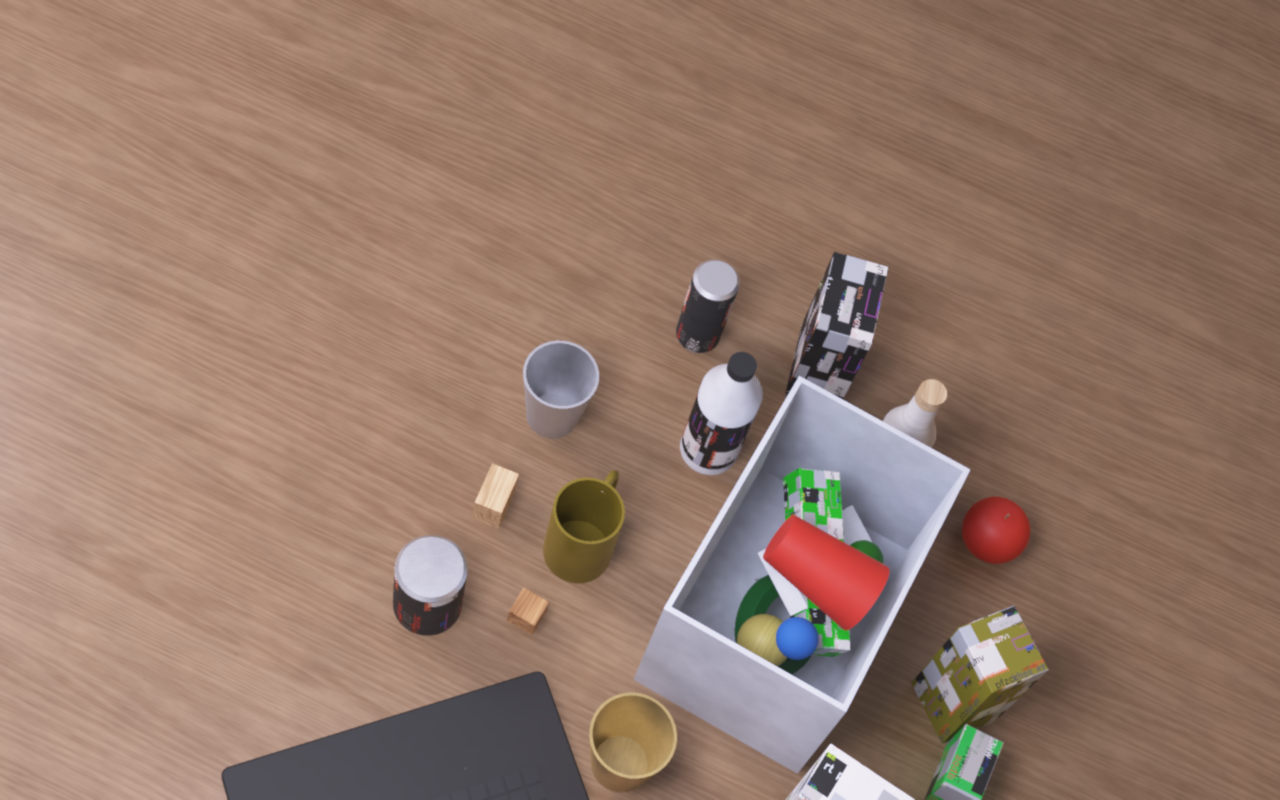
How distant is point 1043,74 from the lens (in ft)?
8.066

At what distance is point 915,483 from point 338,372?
2.157 feet

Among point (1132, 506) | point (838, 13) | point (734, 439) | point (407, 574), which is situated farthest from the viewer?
point (838, 13)

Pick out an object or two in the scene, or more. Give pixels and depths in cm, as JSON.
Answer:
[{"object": "cup", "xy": [630, 741], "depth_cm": 197.8}, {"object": "box", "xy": [979, 673], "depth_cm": 188.2}]

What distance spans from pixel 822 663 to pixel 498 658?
0.352 meters

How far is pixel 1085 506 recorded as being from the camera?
2182mm

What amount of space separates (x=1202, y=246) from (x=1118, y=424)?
0.295 meters

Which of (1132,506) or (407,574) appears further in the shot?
(1132,506)

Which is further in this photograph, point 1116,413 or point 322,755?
point 1116,413

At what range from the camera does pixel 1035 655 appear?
6.209ft

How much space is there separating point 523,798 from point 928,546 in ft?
1.597

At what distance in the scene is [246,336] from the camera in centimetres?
213.1

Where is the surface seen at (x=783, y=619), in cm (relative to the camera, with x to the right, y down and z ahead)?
(15.7, 24.1, 206.4)

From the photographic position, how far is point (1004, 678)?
6.157 ft

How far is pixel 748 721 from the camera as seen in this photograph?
194.2cm

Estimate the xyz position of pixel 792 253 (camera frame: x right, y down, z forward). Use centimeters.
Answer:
(18.5, -17.8, 228.1)

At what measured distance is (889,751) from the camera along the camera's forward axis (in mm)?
2016

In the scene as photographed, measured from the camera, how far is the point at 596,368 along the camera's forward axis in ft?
6.746
